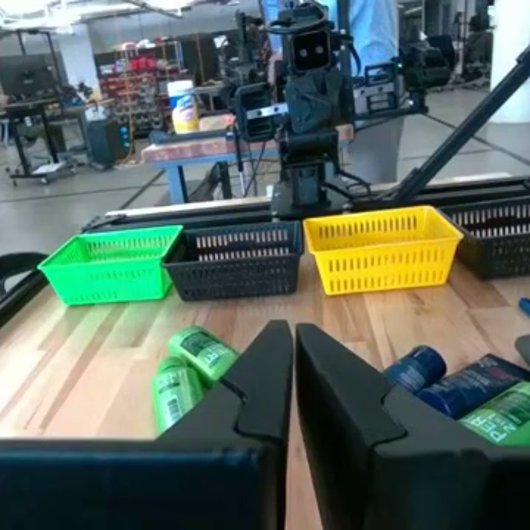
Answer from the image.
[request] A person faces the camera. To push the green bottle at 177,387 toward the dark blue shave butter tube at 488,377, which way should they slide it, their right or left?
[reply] left
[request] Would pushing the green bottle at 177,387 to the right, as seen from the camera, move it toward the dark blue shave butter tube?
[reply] yes
